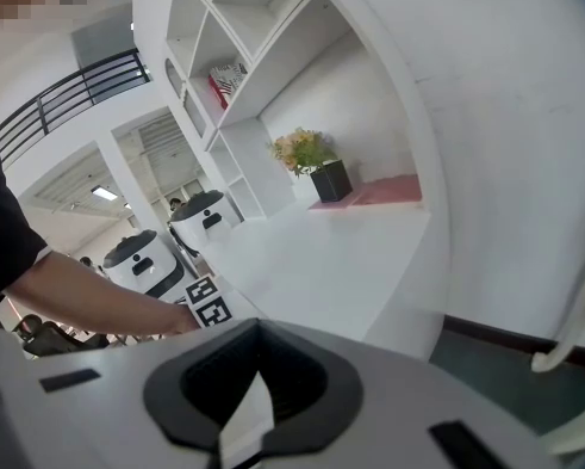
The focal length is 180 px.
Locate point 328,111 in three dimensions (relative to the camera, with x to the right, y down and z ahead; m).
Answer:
(0.145, -0.457, 0.603)

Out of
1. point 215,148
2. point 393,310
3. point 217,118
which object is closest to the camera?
point 393,310

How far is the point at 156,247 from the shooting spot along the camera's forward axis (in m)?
1.174

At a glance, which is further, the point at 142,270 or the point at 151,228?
the point at 151,228

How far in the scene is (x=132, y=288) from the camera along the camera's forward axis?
0.991 m

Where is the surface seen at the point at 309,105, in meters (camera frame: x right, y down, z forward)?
(0.080, -0.513, 0.638)

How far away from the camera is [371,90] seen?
1.505 feet

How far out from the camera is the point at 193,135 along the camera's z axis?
5.134ft

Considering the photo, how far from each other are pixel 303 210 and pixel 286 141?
339 mm

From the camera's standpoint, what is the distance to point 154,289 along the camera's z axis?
1.095 metres

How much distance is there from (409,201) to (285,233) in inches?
15.31

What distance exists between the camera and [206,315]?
0.890 ft

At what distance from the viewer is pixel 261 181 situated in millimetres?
880

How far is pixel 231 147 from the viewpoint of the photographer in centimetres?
77.5

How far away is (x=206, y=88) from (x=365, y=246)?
0.974 m

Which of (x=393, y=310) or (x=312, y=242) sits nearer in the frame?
(x=393, y=310)

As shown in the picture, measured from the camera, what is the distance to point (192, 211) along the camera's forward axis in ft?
4.214

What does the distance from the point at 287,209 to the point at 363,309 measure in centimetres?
70.2

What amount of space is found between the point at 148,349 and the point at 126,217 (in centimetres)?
668.8

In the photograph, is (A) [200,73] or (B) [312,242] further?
(A) [200,73]

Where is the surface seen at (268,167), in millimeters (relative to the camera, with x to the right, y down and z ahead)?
(-119, -349, 900)

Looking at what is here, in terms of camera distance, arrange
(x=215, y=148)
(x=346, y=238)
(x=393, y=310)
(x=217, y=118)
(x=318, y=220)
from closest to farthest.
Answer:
(x=393, y=310) → (x=346, y=238) → (x=318, y=220) → (x=217, y=118) → (x=215, y=148)

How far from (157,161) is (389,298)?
454.3 centimetres
